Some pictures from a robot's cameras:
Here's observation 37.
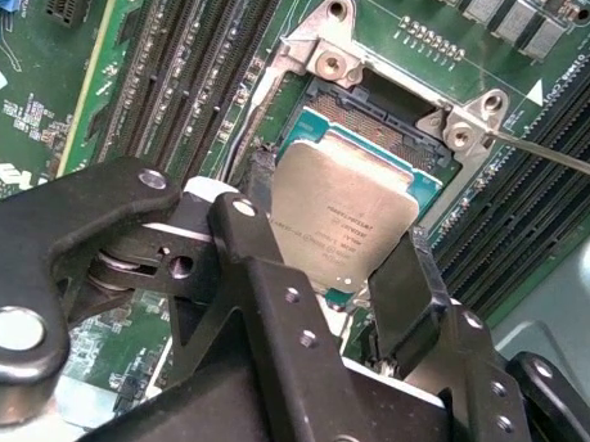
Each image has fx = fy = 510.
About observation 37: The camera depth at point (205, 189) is 0.123 metres.
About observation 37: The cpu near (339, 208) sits 0.146 metres from the camera.
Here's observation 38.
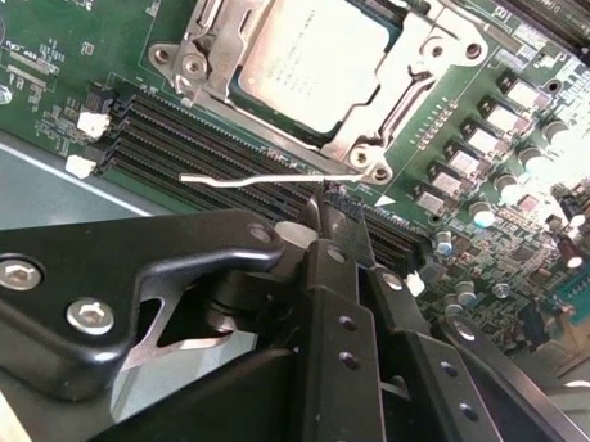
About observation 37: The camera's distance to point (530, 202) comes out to 0.173 metres.
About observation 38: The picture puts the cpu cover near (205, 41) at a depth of 0.178 metres.
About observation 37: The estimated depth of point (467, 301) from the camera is 0.199 metres.
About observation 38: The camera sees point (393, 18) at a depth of 0.170 metres.
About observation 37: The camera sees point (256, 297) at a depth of 0.082 metres.
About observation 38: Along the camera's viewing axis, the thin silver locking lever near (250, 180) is 0.209 metres out.
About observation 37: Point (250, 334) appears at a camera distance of 0.079 metres.
